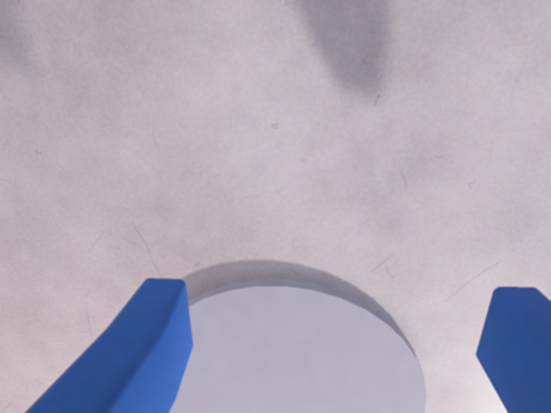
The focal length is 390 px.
Which of the two, the spot at (298, 99) or the spot at (473, 321), is further from the camera? Reply in plain English.

The spot at (473, 321) is deeper.

Compute the depth of the spot at (47, 321) in camera coordinates. Roughly is fine. Reply in plain English.

6 inches or so.

Tell me the distance from the viewpoint to the coaster seen at (295, 354). Roughly is fine. Reply in plain English.

Roughly 5 inches.

For this image, is the spot at (43, 223) less than 2 inches away from the camera?

no

Using depth, how far is the spot at (298, 99) from the coaster seen at (295, 354)? Roughly is fine. Reply in plain English.

Best guess: 3 inches.

Let me know the depth of the spot at (451, 9). Roughly is fine. Reply in plain English.

4 inches, roughly.

So how far away from us is the spot at (411, 125) in this picture? Roughly is fine. Reply in plain English.

The spot at (411, 125) sits about 4 inches away.

